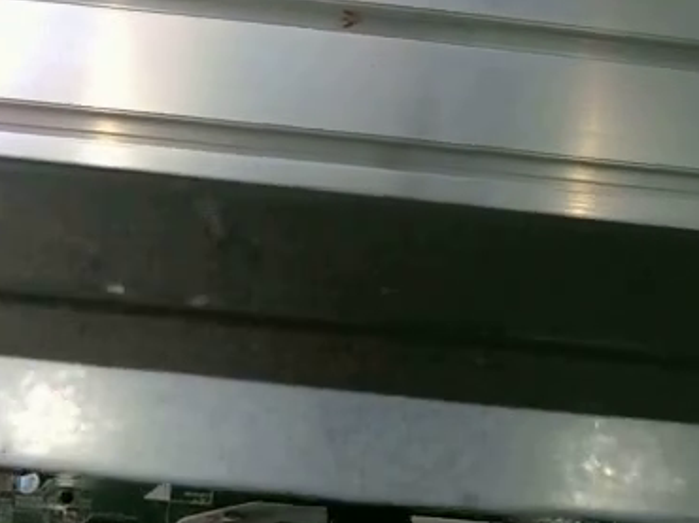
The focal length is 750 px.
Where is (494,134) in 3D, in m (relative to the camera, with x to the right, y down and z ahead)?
(0.043, -0.038, 0.225)

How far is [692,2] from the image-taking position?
23.1 centimetres

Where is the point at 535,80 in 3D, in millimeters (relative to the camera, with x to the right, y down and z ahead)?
(56, -55, 227)

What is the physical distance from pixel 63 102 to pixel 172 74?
0.108 ft

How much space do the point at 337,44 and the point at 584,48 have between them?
0.08 metres

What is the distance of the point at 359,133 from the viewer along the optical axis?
222mm

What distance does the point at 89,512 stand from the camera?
18.9 cm

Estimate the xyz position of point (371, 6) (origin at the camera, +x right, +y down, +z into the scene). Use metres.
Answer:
(0.007, -0.078, 0.225)

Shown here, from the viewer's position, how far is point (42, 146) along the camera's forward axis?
213 millimetres

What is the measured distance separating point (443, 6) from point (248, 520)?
156 mm

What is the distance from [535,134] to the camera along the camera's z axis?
226 millimetres

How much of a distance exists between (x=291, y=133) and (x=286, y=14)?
1.46 inches

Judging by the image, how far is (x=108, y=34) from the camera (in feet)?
0.71

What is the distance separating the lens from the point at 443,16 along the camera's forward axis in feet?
0.74

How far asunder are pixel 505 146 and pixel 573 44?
0.04 metres

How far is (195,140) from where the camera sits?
0.22 metres

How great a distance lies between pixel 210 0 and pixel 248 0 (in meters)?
0.01

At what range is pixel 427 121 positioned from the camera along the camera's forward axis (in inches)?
8.82
